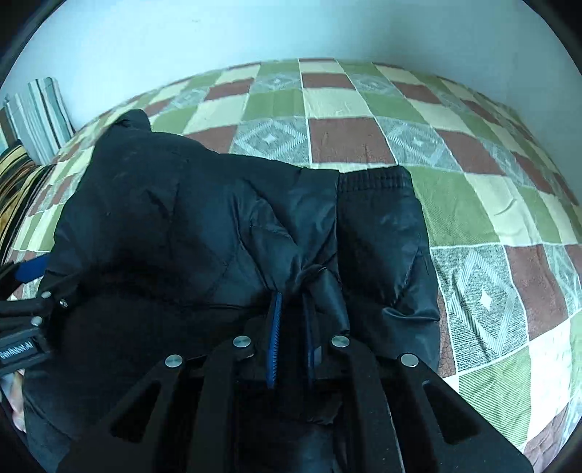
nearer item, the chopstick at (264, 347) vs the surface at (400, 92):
chopstick not visible
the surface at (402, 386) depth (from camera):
0.053 meters
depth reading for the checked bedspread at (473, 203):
0.186 meters
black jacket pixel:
(204, 226)
